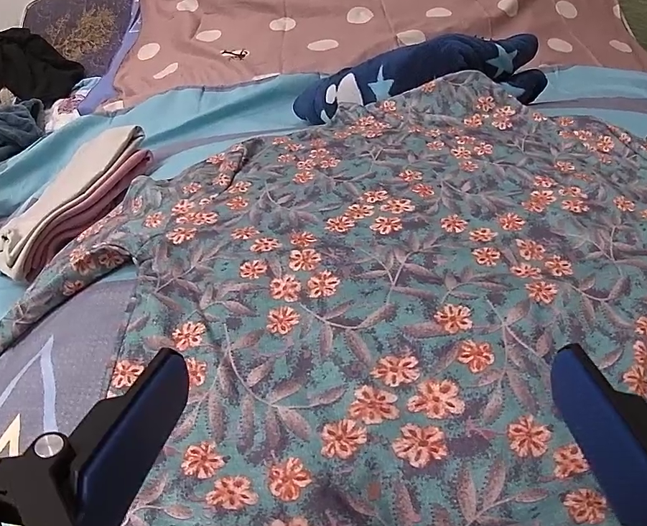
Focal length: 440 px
Question: farther from camera: the surface at (128,166) than the surface at (421,439)?
Answer: Yes

Question: farther from camera: the surface at (444,320) than the surface at (490,44)?
Answer: No

Question: farther from camera: the surface at (110,189) than the surface at (217,282)?
Answer: Yes

Question: What depth does the camera see the surface at (443,518) at (m)?
Answer: 0.133

Question: Measure how far the surface at (128,166) and the surface at (490,44) are from each other. (Unit: m)
Answer: 0.442

